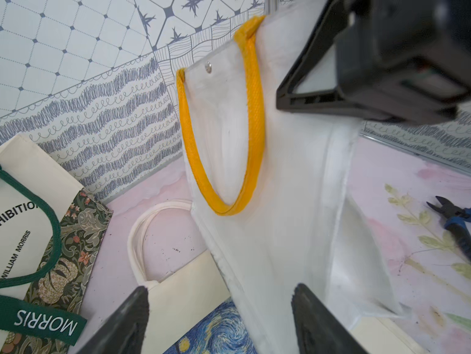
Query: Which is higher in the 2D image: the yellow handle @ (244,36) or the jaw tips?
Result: The yellow handle @ (244,36).
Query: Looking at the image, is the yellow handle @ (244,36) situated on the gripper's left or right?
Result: Right.
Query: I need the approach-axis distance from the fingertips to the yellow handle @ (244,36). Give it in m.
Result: About 0.129 meters.
